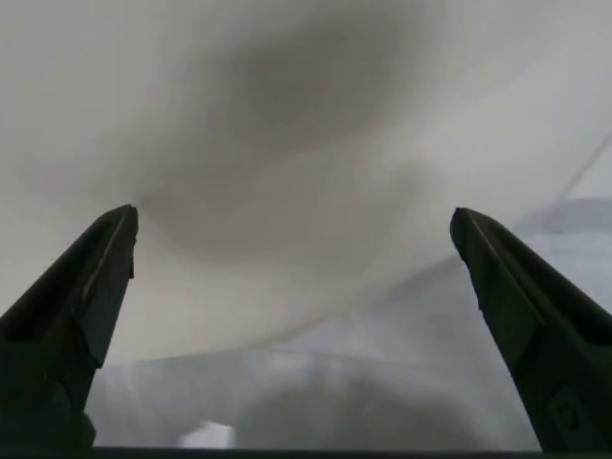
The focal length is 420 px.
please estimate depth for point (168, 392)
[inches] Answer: Approximately 33.0 inches
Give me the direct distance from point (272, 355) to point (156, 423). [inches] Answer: Approximately 12.1 inches
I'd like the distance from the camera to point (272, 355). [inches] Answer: Approximately 30.4 inches
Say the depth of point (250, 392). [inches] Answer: Approximately 30.5 inches
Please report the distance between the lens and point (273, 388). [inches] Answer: Approximately 29.9 inches
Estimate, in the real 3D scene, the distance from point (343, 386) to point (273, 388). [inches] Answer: Approximately 5.2 inches
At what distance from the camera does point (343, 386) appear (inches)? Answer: Approximately 28.2 inches
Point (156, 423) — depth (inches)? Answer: Approximately 33.0 inches
